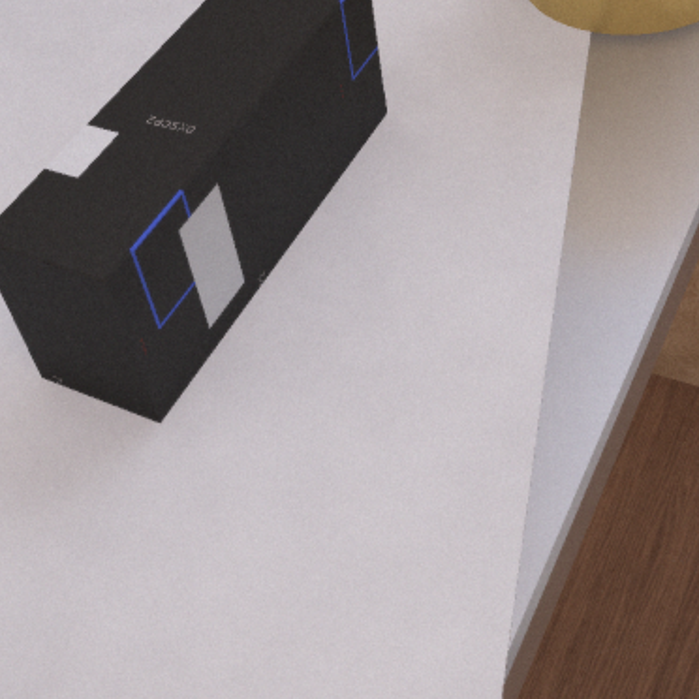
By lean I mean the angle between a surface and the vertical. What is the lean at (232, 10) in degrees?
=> 90 deg
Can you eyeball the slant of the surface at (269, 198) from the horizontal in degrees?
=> 90 deg
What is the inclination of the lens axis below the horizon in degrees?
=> 49 deg
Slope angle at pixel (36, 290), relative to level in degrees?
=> 90 deg
